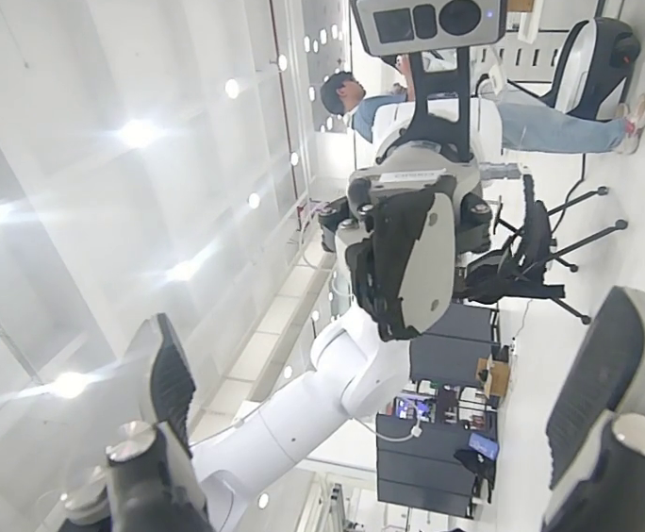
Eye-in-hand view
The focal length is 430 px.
the surface at (43, 453)/the surface at (167, 224) closer to camera: surface at (43, 453)
the surface at (289, 110) depth value (centimetres): 702
the surface at (167, 224)–the surface at (289, 110) distance (centimetres): 308
estimated 3D distance, the surface at (607, 376) to the surface at (43, 453) (centimetres): 509
